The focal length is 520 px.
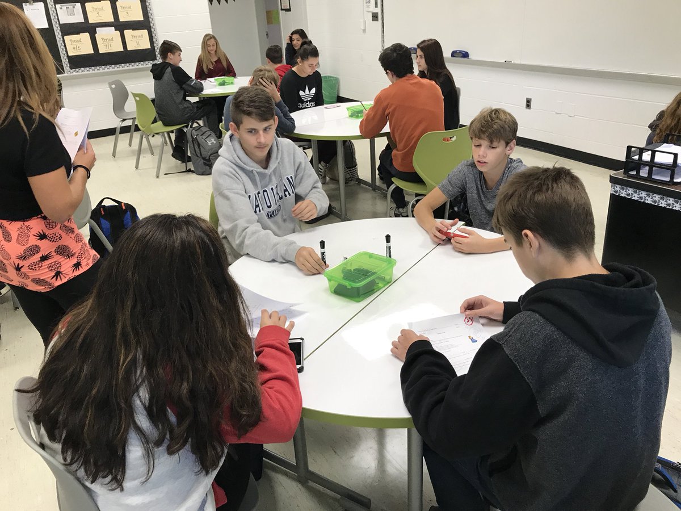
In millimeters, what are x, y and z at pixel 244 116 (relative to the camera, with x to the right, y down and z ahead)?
(-368, -537, 2010)

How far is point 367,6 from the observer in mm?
6762

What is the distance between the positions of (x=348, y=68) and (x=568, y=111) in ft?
12.2

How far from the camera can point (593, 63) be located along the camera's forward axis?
4410mm

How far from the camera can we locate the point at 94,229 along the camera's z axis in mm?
2760

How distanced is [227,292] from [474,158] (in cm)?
145

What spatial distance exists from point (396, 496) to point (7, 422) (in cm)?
166

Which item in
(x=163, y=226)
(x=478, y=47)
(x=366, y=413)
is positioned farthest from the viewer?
(x=478, y=47)

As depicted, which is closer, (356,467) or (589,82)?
(356,467)

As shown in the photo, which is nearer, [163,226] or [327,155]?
[163,226]

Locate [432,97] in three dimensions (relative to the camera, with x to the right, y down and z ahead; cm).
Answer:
(57, -98, 323)

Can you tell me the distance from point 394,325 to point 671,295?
170 cm

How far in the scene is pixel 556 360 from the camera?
868 millimetres

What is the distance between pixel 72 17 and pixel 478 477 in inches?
282

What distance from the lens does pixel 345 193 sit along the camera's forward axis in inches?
166

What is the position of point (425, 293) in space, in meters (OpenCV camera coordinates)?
(0.25, 0.11, 1.52)

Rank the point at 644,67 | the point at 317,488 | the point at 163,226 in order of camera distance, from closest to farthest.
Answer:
the point at 163,226 → the point at 317,488 → the point at 644,67

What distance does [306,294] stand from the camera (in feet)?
5.08

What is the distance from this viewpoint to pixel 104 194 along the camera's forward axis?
4844 millimetres

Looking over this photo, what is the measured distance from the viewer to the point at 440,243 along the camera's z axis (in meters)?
1.83

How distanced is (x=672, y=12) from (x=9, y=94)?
4.24 m

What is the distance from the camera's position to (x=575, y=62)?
454 cm
